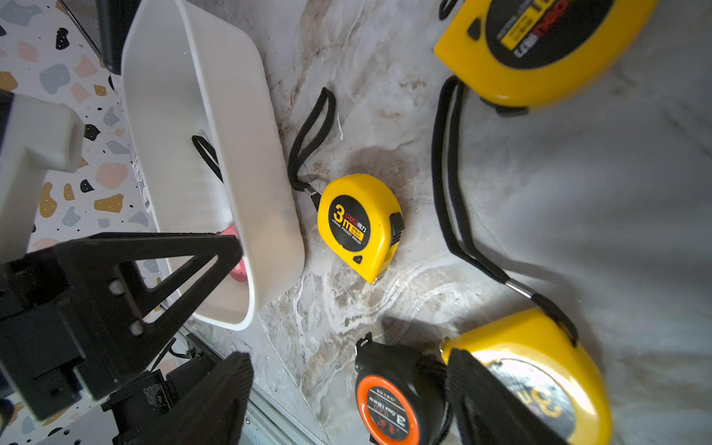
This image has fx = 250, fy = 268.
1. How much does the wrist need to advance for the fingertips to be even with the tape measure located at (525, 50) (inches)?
1.6 inches
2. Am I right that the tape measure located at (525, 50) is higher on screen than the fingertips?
yes
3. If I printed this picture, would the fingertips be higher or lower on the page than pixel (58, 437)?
higher
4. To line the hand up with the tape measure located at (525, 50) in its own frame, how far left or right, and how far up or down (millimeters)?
right 60 millimeters and up 99 millimeters
